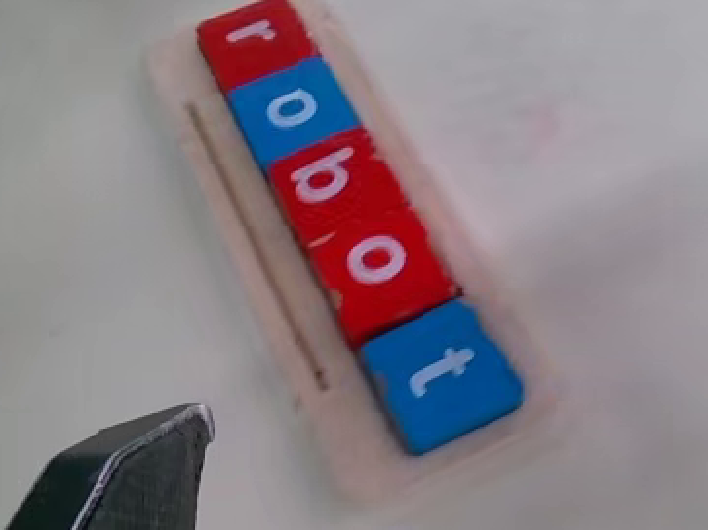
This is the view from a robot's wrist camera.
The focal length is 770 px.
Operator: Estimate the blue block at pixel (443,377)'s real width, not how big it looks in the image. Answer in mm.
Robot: Approximately 32mm.
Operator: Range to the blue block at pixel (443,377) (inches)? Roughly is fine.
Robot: 7in, roughly.
